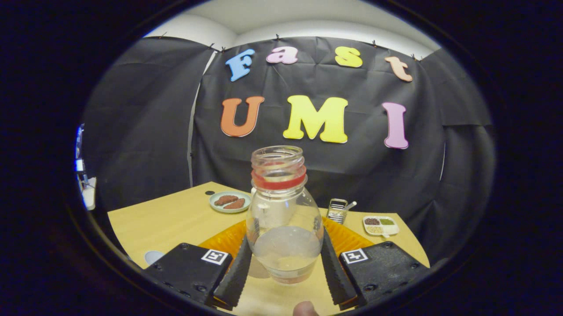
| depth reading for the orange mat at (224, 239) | 0.091 metres |
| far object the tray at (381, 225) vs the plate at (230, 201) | the plate |
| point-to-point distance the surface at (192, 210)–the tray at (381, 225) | 0.750 metres |
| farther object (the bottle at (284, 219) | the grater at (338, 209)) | the grater |
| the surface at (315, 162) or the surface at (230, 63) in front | the surface at (315, 162) |
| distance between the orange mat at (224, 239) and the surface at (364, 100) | 0.853 metres |
